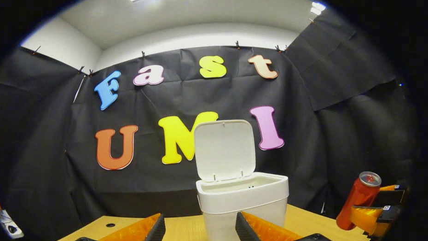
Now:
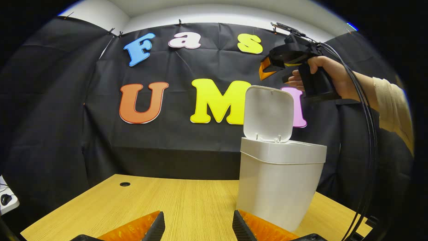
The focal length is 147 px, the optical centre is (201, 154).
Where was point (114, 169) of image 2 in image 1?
[102, 212]
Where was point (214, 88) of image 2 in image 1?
[181, 125]
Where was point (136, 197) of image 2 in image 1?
hidden
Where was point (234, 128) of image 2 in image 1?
hidden
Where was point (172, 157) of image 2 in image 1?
[151, 199]
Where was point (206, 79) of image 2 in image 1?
[172, 116]
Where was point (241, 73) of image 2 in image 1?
[207, 103]
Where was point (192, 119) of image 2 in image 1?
[163, 161]
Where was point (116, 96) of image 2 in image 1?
[92, 143]
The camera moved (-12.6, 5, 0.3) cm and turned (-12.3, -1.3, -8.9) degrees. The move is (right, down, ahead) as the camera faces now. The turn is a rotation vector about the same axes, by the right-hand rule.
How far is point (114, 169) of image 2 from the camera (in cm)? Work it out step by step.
In image 1: (102, 212)
Lens distortion: too large to triangulate
Estimated depth: about 74.8 cm
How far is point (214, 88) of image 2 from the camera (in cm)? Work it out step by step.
In image 1: (181, 125)
Lens distortion: too large to triangulate
Estimated depth: about 75.4 cm
